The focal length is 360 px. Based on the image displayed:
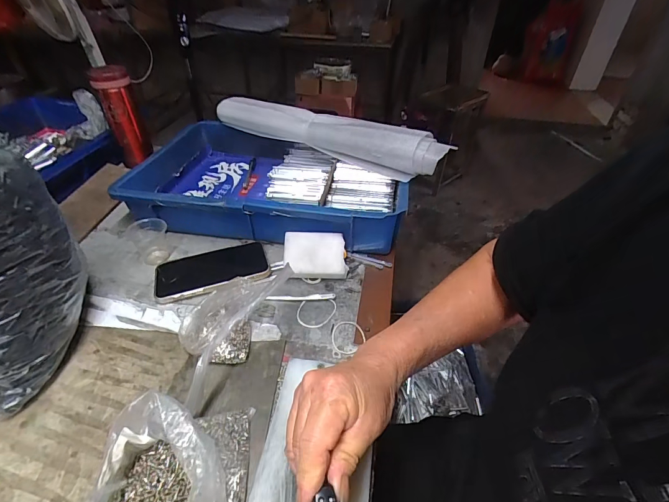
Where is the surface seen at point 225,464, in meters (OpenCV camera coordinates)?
(-0.089, 0.173, 0.291)

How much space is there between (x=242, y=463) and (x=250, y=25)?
63.37 inches

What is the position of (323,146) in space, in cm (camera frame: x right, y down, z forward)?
(-1.7, -16.6, 56.7)

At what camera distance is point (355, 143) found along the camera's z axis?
536 mm

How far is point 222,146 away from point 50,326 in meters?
0.467

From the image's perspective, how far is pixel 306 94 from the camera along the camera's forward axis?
1.550m

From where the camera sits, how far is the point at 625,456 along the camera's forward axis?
0.544ft

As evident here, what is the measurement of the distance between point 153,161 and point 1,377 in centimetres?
37.3

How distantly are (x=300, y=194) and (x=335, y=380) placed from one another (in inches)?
14.89

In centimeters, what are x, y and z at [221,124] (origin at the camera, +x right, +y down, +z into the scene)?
(-21.2, -23.6, 67.1)

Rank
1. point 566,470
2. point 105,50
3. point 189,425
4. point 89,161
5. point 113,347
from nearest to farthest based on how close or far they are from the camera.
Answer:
point 566,470 → point 189,425 → point 113,347 → point 89,161 → point 105,50

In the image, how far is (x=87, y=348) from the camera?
39.4 cm

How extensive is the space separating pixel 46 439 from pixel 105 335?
4.44 inches

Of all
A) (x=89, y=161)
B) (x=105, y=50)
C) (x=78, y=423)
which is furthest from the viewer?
(x=105, y=50)

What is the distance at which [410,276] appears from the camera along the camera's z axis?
1345 millimetres

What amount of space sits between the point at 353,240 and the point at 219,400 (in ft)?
0.878

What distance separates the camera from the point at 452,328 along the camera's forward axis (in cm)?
32.0

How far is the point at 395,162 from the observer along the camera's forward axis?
510 mm

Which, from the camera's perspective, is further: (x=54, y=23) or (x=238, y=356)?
(x=54, y=23)

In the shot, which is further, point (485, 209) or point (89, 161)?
point (485, 209)

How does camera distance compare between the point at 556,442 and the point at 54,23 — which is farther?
the point at 54,23

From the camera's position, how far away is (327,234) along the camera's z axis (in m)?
0.485

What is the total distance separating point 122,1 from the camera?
1.421 metres
